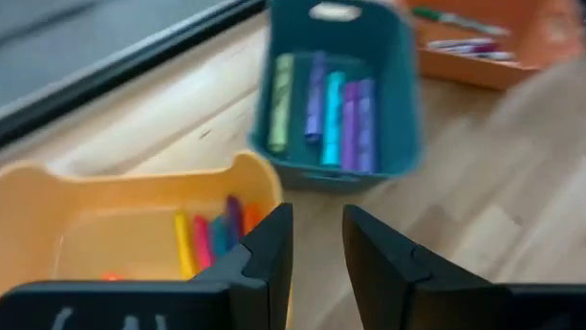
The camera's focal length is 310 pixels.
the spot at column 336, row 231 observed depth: 29.6cm
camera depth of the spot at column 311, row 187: 28.7cm
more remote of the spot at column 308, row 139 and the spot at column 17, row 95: The spot at column 17, row 95
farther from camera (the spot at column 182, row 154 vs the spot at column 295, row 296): The spot at column 182, row 154
